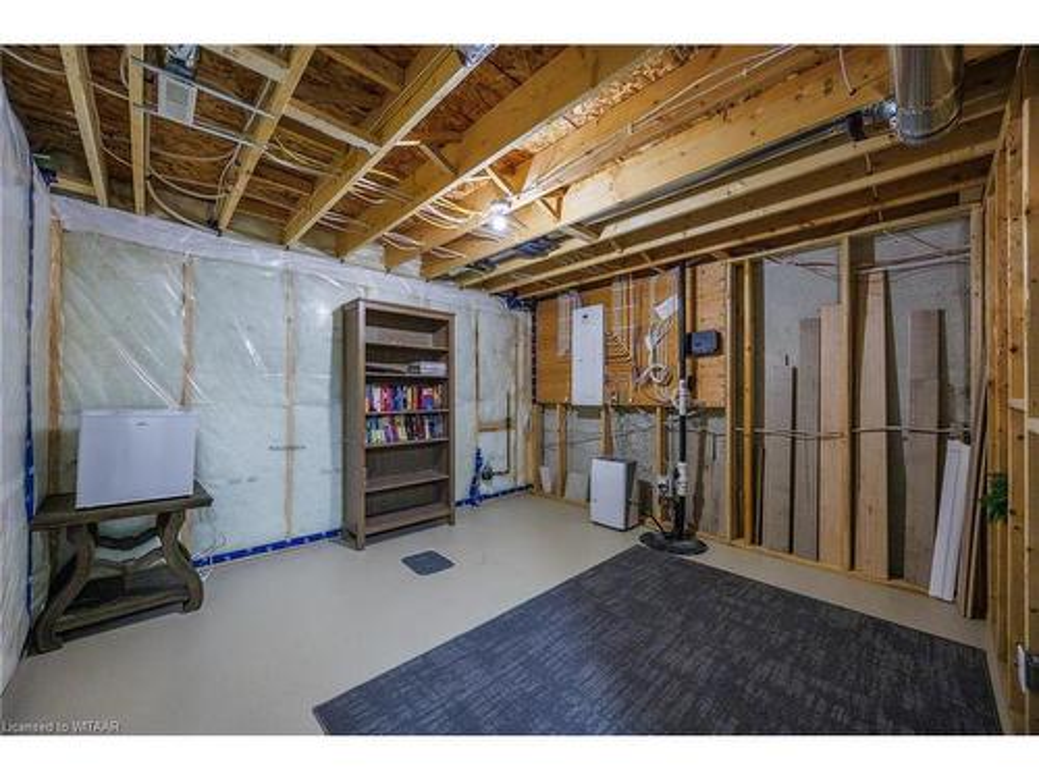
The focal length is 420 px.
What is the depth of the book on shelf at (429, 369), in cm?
402.7
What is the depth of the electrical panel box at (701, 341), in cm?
373.9
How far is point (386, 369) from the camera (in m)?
3.835
